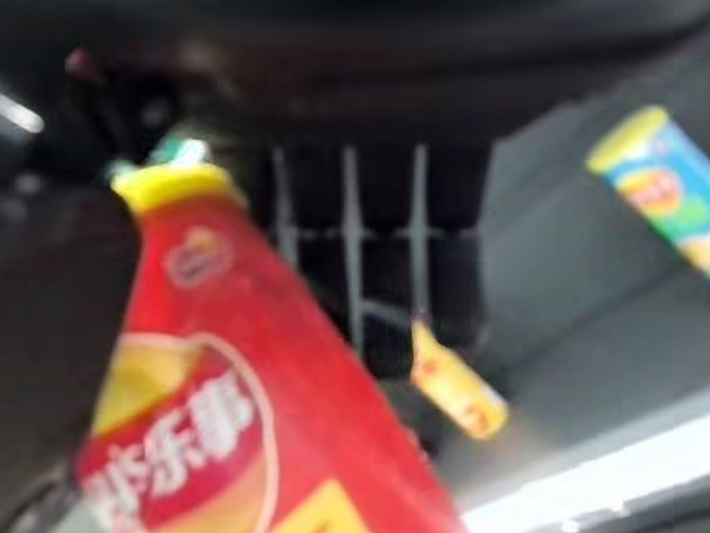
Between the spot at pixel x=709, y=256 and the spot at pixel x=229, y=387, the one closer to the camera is the spot at pixel x=229, y=387.
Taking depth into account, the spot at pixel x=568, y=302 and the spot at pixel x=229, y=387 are 56 centimeters apart.
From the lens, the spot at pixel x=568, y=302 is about 57 centimeters away.
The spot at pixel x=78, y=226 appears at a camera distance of 6 centimeters.
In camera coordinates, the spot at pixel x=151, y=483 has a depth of 8 centimeters.
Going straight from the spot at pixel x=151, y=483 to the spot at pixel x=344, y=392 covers 3 centimeters.
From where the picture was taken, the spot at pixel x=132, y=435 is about 8 centimeters away.
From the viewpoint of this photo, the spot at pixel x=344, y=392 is 9 centimeters away.
